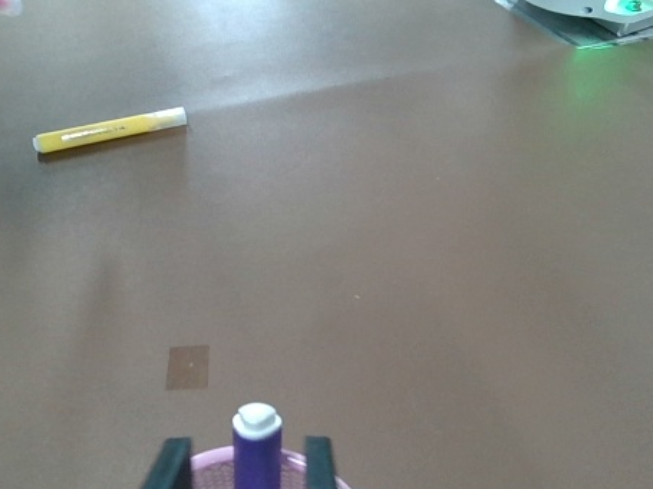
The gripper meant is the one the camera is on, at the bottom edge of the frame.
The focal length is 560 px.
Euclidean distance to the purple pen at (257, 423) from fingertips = 15mm
